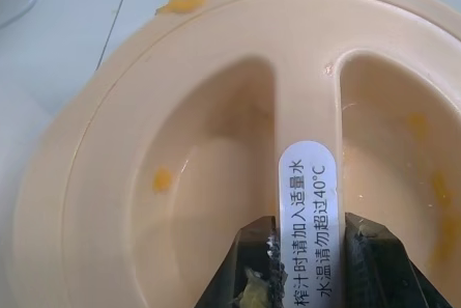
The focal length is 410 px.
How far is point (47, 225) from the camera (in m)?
0.10
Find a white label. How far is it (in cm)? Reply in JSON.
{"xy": [308, 171], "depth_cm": 9.5}
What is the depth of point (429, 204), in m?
0.12
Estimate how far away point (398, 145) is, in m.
0.12
